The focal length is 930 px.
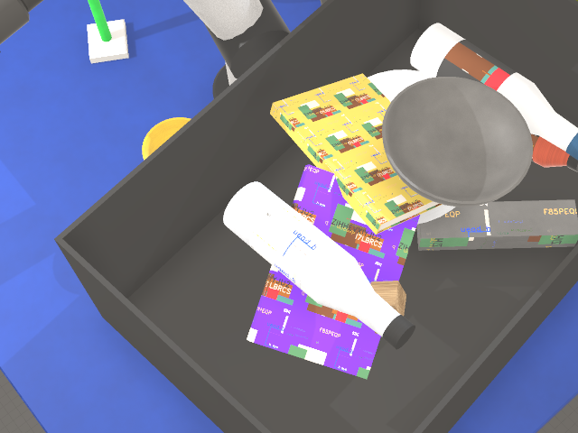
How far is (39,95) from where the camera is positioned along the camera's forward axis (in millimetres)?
1300

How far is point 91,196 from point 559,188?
60.7 centimetres

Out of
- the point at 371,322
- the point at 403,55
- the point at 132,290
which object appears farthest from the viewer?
the point at 403,55

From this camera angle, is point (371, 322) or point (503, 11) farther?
point (503, 11)

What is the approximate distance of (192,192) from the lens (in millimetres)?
1106

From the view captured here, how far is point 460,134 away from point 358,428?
355 millimetres

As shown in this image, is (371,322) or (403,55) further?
(403,55)

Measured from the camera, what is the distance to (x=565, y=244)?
3.770ft

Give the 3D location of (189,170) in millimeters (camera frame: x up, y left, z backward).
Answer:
(52, 114, -1065)

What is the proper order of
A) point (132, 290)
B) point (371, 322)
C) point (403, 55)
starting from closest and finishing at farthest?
1. point (371, 322)
2. point (132, 290)
3. point (403, 55)

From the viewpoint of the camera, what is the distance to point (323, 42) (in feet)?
3.681

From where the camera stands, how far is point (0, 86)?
131.0 centimetres

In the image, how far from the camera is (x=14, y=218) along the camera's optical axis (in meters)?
1.212

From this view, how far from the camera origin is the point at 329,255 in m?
0.935

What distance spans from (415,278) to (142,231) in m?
0.338

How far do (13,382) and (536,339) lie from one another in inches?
24.49

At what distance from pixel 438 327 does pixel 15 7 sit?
59.6 cm

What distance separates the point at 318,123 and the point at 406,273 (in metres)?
0.231

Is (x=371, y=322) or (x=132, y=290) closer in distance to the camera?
(x=371, y=322)

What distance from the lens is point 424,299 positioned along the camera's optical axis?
1132 mm

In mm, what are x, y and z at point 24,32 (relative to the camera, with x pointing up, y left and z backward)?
(266, 380, -1352)

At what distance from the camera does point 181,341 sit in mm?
1122

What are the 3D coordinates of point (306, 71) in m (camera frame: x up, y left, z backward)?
(0.177, -0.022, -1.135)
